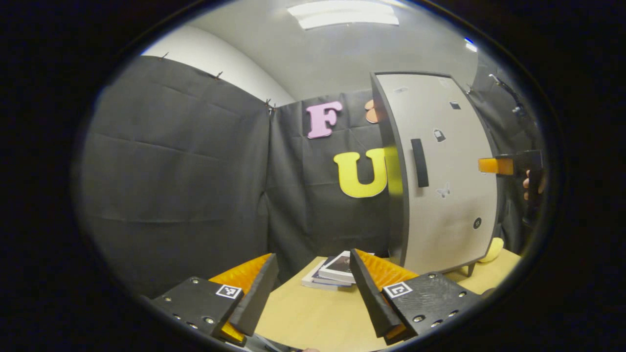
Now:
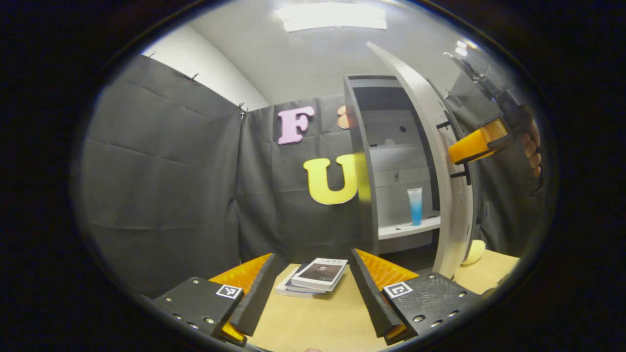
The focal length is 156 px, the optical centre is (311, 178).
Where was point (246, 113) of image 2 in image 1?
[274, 108]
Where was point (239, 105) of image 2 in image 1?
[267, 101]
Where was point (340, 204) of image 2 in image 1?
[369, 197]
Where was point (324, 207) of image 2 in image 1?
[354, 200]
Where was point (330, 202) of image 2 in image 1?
[360, 195]
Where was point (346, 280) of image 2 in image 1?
hidden
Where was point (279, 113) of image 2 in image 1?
[308, 108]
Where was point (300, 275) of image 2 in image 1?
[328, 266]
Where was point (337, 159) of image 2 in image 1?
[367, 153]
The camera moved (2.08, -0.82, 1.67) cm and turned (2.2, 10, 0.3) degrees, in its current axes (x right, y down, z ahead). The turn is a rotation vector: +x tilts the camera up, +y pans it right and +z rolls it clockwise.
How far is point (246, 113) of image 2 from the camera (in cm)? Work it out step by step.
In image 1: (274, 108)
Lens distortion: too large to triangulate
Estimated depth ~ 120.5 cm
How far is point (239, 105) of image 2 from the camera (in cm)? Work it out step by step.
In image 1: (267, 101)
Lens distortion: too large to triangulate
Estimated depth ~ 119.8 cm
